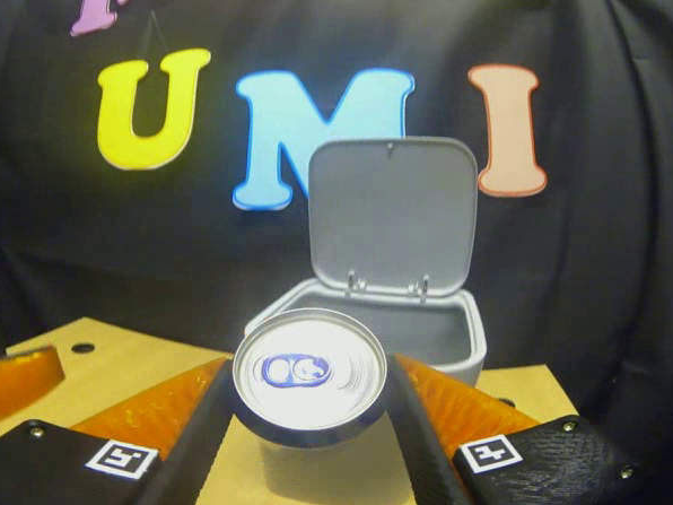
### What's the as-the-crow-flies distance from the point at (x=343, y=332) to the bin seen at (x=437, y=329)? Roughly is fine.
Approx. 0.30 m.

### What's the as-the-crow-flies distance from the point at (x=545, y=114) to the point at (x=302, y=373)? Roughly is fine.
Approx. 0.74 m.

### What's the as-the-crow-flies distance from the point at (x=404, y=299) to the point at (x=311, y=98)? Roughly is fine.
Approx. 0.47 m.

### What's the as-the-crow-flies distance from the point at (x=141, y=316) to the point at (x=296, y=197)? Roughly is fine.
Approx. 0.48 m.

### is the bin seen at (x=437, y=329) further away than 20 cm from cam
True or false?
True.

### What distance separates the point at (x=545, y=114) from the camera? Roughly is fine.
Approx. 0.59 m.

